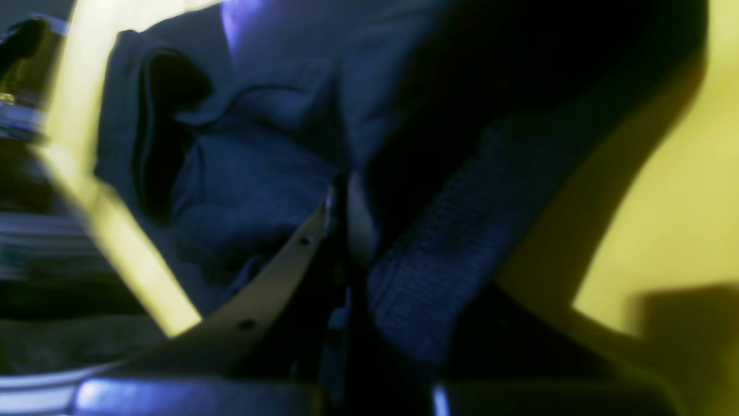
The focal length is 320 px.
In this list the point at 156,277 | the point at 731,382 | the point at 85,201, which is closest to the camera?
the point at 731,382

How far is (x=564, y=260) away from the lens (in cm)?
10.0

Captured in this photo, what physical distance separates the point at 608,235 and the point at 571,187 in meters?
0.018

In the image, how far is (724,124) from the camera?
0.083m

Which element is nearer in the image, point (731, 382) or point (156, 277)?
point (731, 382)

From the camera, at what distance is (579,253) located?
9.8cm

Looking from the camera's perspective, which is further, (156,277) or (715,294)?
(156,277)

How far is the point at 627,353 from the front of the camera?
0.292 ft

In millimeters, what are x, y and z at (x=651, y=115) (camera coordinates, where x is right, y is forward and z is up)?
(78, 87, 26)

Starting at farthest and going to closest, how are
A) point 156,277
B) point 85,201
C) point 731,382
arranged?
point 85,201
point 156,277
point 731,382

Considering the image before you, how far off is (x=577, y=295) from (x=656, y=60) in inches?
2.72

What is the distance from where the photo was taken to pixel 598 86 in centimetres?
8.8

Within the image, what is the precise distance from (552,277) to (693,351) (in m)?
0.037

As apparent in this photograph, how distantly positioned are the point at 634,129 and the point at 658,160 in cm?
1.2

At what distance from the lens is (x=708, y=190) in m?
0.084

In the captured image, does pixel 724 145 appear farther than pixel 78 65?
No

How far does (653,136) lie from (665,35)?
27 millimetres

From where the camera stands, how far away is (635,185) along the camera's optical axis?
9.2 centimetres

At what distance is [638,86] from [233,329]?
11.5 cm

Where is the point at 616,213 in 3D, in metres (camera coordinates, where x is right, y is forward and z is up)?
(0.074, 0.094, -0.002)

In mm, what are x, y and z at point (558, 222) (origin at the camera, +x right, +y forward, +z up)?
(61, 102, -5)

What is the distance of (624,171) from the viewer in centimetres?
9.3

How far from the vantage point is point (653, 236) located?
89 mm
